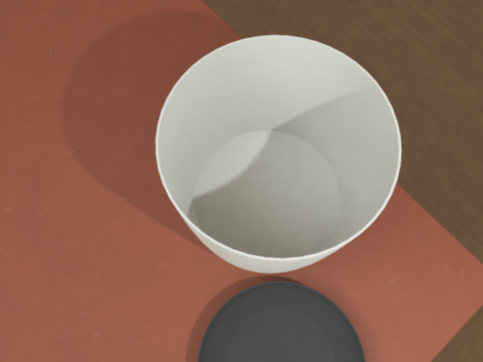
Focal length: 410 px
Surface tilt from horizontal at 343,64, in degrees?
90
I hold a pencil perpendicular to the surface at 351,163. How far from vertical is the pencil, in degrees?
86
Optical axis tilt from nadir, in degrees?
18
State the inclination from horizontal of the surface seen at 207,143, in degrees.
85
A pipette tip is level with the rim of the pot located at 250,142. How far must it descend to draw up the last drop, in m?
0.227
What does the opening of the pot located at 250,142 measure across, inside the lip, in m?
0.252
